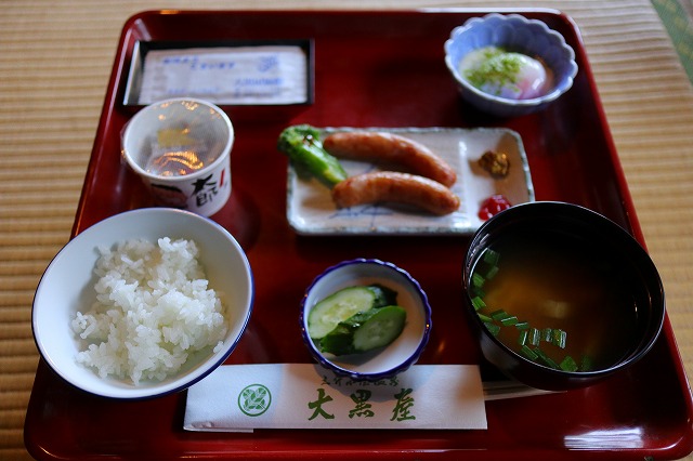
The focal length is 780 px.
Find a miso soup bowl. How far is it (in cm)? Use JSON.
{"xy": [588, 240], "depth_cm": 46.1}
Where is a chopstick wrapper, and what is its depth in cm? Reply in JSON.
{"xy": [334, 398], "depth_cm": 44.2}
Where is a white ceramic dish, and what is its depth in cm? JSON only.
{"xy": [410, 221], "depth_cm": 51.8}
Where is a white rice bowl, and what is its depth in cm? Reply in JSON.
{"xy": [143, 303], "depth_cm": 44.1}
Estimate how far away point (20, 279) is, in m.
0.572
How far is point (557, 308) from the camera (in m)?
0.454
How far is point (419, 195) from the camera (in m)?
0.517
